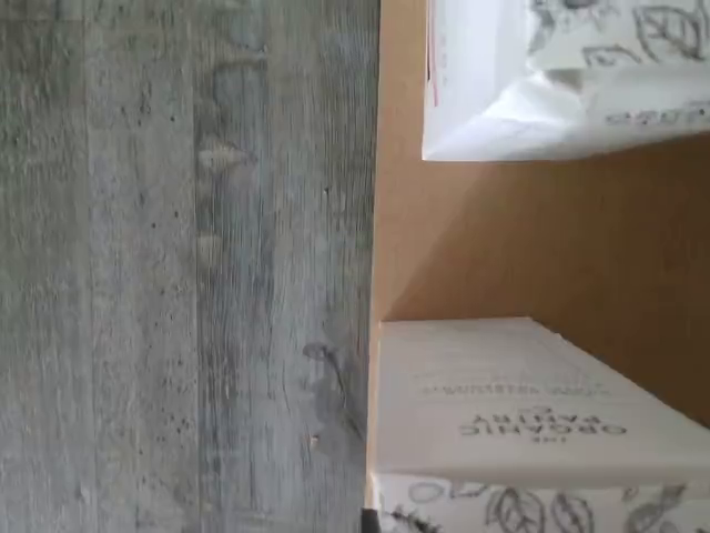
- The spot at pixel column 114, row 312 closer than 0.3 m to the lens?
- No.
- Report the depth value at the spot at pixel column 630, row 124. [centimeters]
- Approximately 12.6 cm.
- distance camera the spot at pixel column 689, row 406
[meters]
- Approximately 0.293 m.
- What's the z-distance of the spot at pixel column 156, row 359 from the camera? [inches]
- Approximately 14.2 in.
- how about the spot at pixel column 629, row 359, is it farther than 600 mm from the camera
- No.
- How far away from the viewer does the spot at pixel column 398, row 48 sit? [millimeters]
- Approximately 279 mm.
